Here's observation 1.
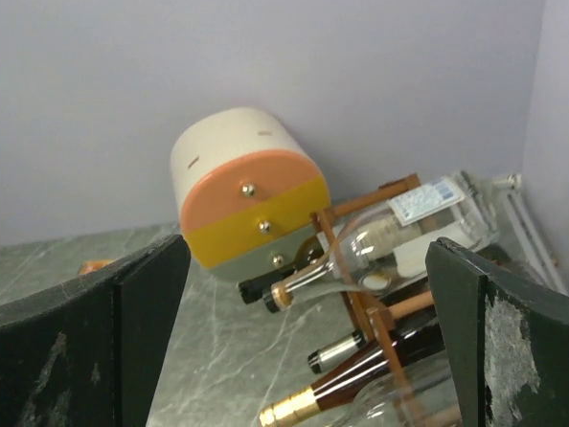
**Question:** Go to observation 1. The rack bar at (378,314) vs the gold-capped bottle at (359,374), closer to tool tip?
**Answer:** Comparing distances from the fingertips to the rack bar at (378,314) and to the gold-capped bottle at (359,374), the shorter one belongs to the rack bar.

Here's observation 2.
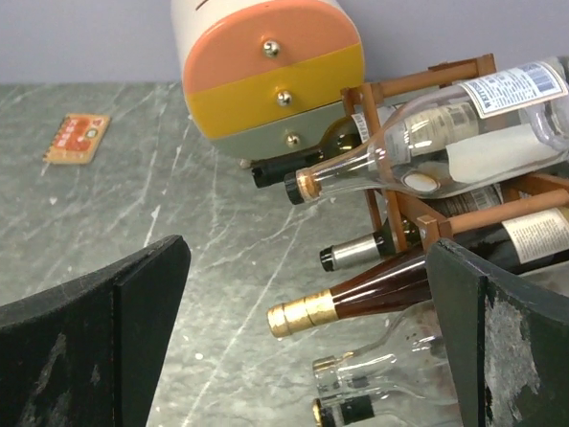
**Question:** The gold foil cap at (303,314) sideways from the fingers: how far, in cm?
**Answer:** With respect to the gripper tips, the lateral displacement of the gold foil cap at (303,314) is 1.2 cm left.

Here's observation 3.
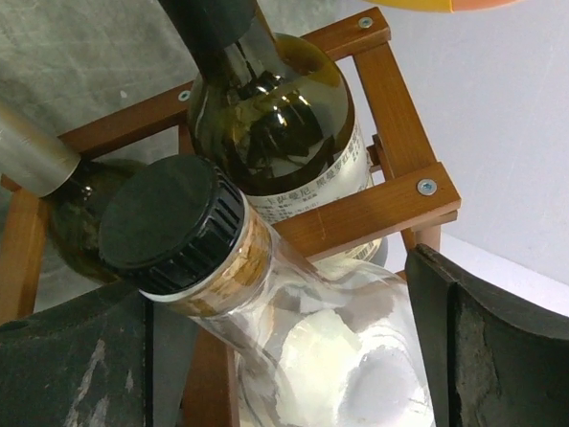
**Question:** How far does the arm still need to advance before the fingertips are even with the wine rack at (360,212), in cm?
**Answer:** The along-axis distance from the fingertips to the wine rack at (360,212) works out to 2.2 cm.

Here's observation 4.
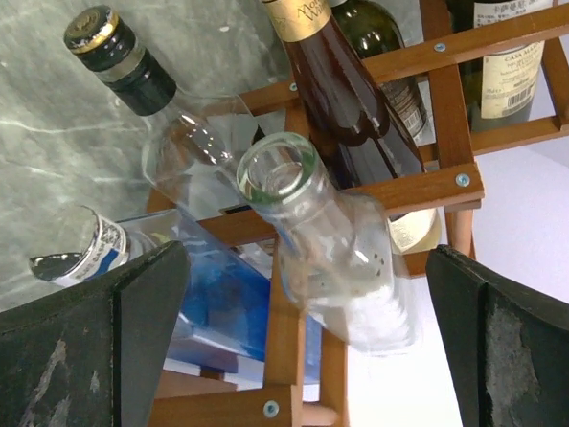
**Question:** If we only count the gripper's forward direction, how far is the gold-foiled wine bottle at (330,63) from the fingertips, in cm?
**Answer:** Projected onto the approach axis, the distance from the fingertips to the gold-foiled wine bottle at (330,63) comes to 11.7 cm.

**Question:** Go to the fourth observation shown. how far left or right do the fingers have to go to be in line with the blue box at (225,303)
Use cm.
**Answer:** Taken left-right from the claw, the blue box at (225,303) is located 5.0 cm left.

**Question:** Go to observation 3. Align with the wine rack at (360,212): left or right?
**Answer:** The wine rack at (360,212) is positioned to the gripper's right.

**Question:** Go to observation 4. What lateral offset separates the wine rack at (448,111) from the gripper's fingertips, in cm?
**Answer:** The lateral move that lines the hand up with the wine rack at (448,111) is 8.5 cm right.

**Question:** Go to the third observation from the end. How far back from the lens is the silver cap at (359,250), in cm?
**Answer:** From where the picture was taken, the silver cap at (359,250) is about 48.6 cm away.

